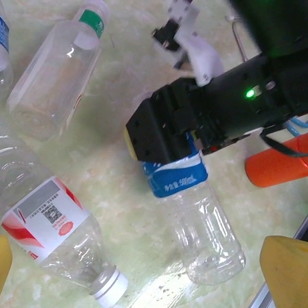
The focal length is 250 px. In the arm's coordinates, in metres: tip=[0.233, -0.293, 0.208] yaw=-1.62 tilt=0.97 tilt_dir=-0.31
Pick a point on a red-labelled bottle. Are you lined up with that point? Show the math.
Red-labelled bottle: pixel (45, 221)
Spot straight below the gripper: (78, 248)
Offset right in the image ≈ -0.030 m
Offset up in the image ≈ 0.020 m
Image right, in the arm's axes = (cos(yaw), sin(yaw)) = (cos(-1.62), sin(-1.62)) = (-0.049, -0.999)
Image up, in the arm's axes = (-sin(yaw), cos(yaw)) = (0.999, -0.049)
Move = offset right · image right + offset up · image up = -0.030 · (-0.049, -0.999) + 0.020 · (0.999, -0.049) = (0.021, 0.029) m
Goal = tip + move = (0.233, -0.293) + (0.021, 0.029) = (0.254, -0.264) m
Distance to move = √(0.021² + 0.029²) = 0.036 m
Lined up (within 0.02 m)? 0.036 ≥ 0.02, so no
